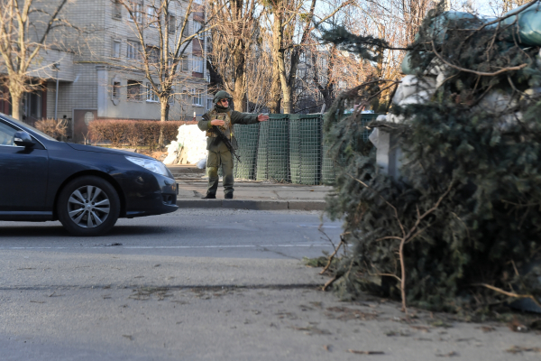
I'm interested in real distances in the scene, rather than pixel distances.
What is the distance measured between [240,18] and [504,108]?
61.4 ft

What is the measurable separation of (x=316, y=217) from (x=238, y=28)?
12.8m

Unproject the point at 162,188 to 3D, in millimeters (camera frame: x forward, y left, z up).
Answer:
(8219, 1350, -96)

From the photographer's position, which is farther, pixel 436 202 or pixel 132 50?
pixel 132 50

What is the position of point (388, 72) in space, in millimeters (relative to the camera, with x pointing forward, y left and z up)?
(21047, -3776, 3458)

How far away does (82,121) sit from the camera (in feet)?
138

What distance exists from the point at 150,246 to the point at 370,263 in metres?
3.22

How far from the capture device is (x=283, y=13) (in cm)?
2038

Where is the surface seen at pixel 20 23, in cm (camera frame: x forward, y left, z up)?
(2888, 1102, 689)

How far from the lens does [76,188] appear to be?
7.77 metres

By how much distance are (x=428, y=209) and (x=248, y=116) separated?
23.8ft

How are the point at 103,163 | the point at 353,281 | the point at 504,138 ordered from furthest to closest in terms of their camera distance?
the point at 103,163 > the point at 353,281 > the point at 504,138

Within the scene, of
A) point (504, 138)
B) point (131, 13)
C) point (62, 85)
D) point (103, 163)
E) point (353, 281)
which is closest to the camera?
point (504, 138)

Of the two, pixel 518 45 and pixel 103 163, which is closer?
pixel 518 45

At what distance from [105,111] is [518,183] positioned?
132 feet

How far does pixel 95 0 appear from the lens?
41000mm

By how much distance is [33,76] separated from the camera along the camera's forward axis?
35219mm

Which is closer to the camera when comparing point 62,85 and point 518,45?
point 518,45

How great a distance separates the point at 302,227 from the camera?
29.5 feet

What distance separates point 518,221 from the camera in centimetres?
409

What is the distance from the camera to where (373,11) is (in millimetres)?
22641

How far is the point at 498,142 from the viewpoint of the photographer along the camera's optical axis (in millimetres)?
3885

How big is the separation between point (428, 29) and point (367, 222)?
142cm
